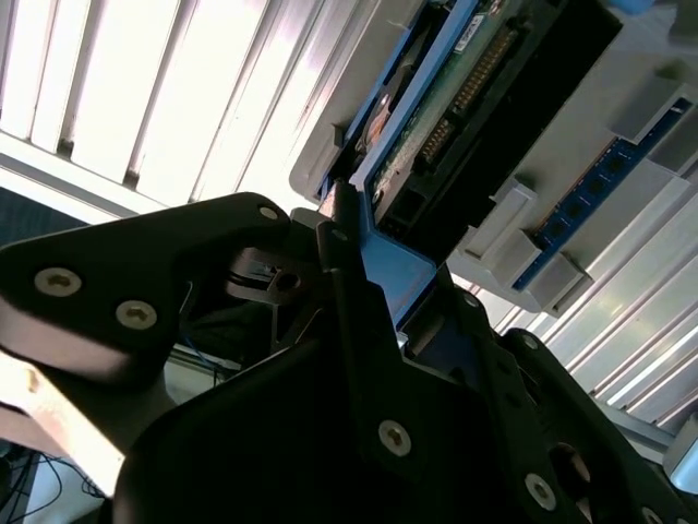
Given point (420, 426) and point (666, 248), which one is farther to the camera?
point (666, 248)

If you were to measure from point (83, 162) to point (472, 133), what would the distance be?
0.247 meters

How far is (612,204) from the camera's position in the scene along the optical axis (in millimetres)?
271

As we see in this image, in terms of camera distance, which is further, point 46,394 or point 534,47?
point 534,47

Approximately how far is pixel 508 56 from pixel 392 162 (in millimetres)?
45

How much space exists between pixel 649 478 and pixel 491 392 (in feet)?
0.120

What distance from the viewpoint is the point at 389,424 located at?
2.61 inches

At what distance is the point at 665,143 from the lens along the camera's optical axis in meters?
0.249

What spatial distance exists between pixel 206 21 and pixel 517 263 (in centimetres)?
22.5

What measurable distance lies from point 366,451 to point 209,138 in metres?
0.232

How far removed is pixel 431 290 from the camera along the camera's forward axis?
0.417 feet

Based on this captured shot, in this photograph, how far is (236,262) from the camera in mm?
100

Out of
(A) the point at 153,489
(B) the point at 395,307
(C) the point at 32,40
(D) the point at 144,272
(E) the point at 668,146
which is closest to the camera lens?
(A) the point at 153,489

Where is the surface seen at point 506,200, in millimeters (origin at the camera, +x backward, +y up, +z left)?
(-260, 36, -96)

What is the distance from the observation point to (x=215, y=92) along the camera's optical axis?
0.788 feet

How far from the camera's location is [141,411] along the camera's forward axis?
0.210 ft

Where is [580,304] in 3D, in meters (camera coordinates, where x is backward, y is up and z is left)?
(-0.319, -0.033, -0.173)

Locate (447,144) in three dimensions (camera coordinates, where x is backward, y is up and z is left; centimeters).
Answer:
(-10.6, 2.8, -2.5)

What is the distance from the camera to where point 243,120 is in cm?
24.8

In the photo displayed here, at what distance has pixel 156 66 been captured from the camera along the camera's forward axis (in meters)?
0.232

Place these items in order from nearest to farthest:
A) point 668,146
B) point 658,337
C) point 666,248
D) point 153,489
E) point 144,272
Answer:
point 153,489 < point 144,272 < point 668,146 < point 666,248 < point 658,337

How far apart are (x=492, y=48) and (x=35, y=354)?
107mm

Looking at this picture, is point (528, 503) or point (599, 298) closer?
point (528, 503)
